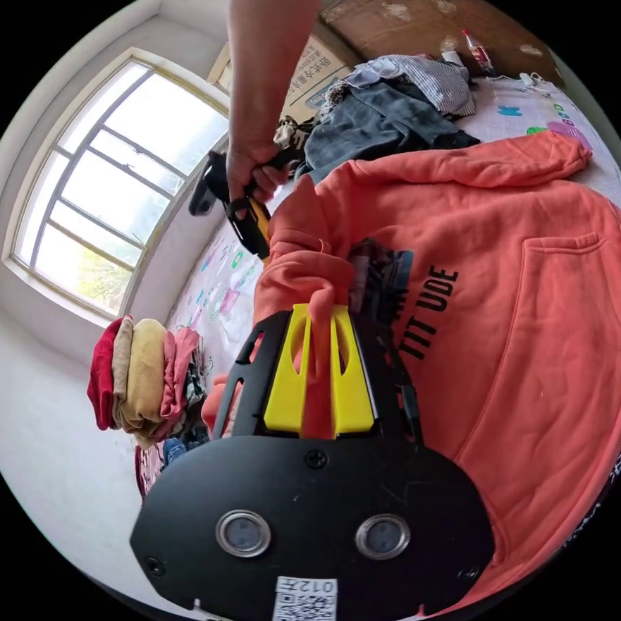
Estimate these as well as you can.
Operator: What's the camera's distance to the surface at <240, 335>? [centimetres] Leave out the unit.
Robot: 52.5
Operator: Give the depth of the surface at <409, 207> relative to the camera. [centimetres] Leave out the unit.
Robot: 28.6
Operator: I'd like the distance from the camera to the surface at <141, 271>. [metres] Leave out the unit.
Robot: 1.463
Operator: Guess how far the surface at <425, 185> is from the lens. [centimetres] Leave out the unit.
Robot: 27.5
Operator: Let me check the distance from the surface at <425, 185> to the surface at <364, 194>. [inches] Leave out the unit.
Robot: 4.9
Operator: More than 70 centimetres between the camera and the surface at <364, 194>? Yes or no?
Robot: no
